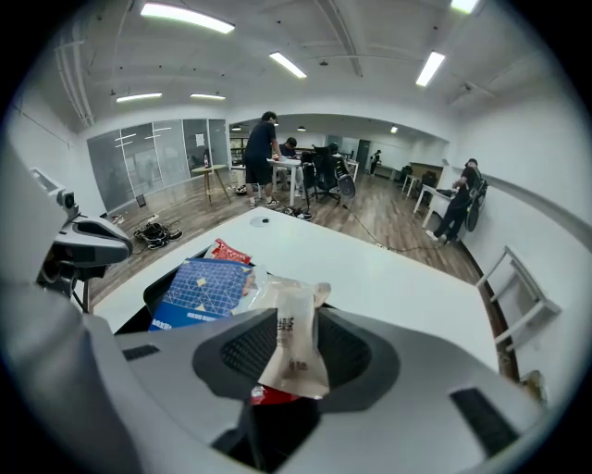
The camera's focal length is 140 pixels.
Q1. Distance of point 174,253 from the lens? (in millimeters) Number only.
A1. 287

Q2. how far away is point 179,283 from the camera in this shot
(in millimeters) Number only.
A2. 128

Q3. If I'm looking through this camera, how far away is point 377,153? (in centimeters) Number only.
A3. 408.1

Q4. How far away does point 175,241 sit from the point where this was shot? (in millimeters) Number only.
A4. 1475

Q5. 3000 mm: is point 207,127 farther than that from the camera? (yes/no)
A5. Yes.

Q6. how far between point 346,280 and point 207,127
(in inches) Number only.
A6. 248.6

